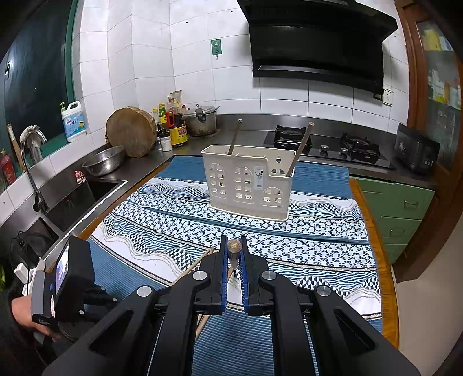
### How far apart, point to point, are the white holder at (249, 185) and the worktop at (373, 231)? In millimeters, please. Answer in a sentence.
A string stretched from the white holder at (249, 185) to the worktop at (373, 231) would measure 325 mm.

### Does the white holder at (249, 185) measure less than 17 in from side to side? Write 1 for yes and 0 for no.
1

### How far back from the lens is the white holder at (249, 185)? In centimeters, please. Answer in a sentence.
From the lens, the white holder at (249, 185) is about 36.1 cm away.

